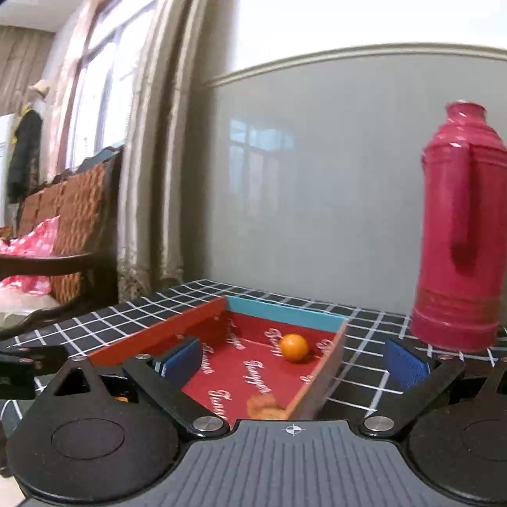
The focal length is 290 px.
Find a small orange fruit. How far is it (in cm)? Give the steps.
Position in the image: (294, 346)
Edge pixels: (290, 333), (298, 361)
Apparent size = √((298 - 290)² + (361 - 333)²) = 29 px
Actual size ≈ 3.3 cm
Distance = focal length × actual size / apparent size = 290 × 3.3 / 29 = 33.0 cm
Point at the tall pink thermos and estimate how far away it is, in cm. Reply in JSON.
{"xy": [466, 233], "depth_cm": 29.9}
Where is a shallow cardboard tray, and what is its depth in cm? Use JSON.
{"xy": [286, 314], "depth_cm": 34.6}
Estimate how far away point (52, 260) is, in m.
0.54
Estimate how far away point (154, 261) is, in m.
0.67
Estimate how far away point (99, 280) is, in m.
0.70
